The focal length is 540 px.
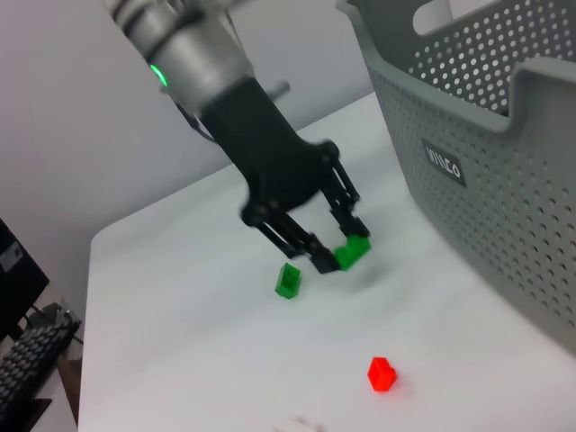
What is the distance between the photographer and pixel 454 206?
38.2 cm

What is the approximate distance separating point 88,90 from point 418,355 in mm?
570

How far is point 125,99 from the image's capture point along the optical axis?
75.0 cm

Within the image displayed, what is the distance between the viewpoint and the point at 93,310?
24.01 inches

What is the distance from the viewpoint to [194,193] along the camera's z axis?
0.767 meters

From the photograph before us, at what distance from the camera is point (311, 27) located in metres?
0.781

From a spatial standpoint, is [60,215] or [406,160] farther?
[60,215]

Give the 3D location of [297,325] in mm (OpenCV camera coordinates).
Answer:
(3, 89, 451)

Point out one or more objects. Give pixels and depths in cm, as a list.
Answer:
- keyboard (27, 373): 91.2 cm
- plain grey wall (91, 118): 74.7 cm

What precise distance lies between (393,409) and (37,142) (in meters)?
0.609

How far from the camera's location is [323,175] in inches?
15.60

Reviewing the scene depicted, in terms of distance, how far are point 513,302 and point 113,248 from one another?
52.1 cm

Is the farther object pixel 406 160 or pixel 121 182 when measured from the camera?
pixel 121 182

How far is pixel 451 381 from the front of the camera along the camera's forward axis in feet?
1.149

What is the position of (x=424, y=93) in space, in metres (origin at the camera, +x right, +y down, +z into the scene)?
(0.077, -0.074, 0.323)

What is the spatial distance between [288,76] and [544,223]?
58.2 centimetres

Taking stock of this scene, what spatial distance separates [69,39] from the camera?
27.50 inches

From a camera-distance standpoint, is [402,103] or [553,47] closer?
[402,103]
